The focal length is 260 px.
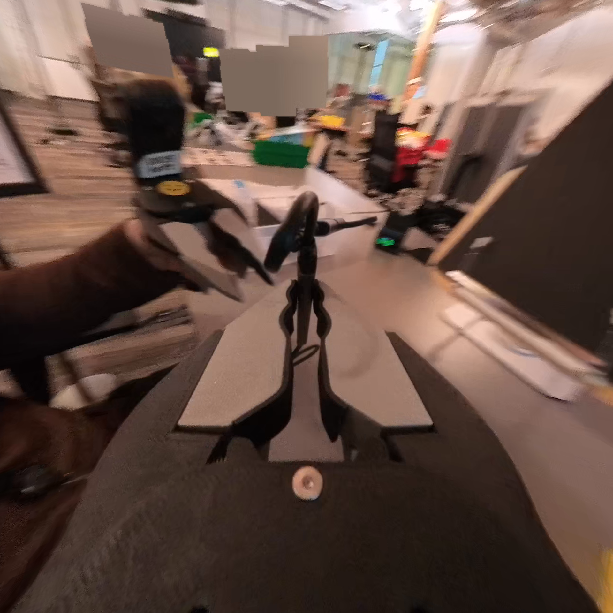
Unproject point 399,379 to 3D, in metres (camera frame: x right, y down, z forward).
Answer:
(0.028, 0.022, 0.076)

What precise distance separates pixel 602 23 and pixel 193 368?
26.392ft

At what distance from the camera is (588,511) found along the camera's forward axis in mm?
282

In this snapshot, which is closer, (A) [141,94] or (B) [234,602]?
(B) [234,602]

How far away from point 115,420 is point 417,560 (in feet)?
1.648

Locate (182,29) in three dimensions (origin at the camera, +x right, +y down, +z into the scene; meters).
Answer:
(-2.355, -5.253, 4.884)

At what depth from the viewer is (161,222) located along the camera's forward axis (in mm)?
233

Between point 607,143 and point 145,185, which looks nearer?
point 145,185

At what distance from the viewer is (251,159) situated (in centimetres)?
130.7

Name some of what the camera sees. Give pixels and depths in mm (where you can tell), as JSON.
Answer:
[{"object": "hub", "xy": [304, 265], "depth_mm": 123}, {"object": "white tray", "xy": [331, 199]}]

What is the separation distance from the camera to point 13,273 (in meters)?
0.327

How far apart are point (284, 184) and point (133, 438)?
3.694 feet

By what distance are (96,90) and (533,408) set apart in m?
4.440

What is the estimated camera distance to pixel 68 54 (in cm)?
487.2

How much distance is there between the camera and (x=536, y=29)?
4920 millimetres

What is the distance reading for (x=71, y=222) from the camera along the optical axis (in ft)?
6.646

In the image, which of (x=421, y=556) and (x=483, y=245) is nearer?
(x=421, y=556)

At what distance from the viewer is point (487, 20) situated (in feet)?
15.172
